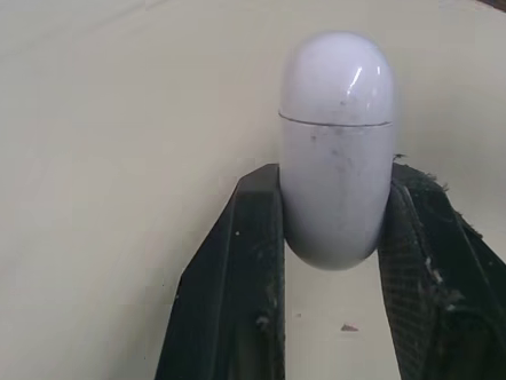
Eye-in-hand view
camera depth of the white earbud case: 0.071 m
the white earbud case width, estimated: 0.020 m
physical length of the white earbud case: 0.042 m
